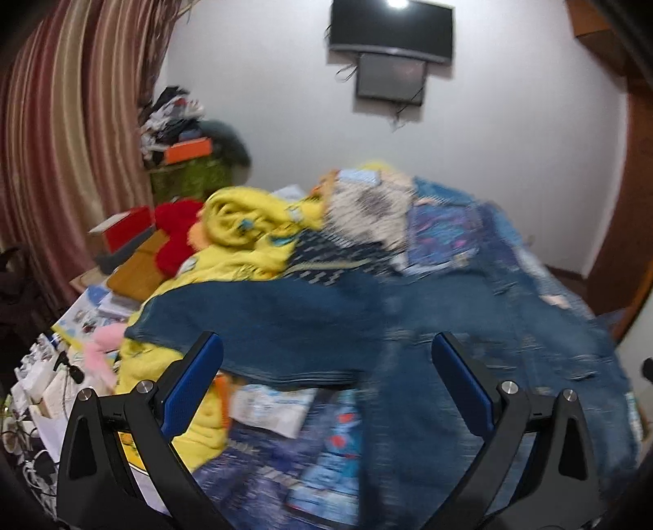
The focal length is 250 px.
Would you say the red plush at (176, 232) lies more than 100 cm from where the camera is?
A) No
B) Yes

A

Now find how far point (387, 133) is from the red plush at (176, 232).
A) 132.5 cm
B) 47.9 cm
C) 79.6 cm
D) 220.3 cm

A

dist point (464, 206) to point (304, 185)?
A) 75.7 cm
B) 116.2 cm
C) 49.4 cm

B

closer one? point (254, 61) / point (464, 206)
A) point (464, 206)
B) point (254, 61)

A

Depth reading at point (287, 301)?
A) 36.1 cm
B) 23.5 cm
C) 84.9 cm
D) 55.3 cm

A

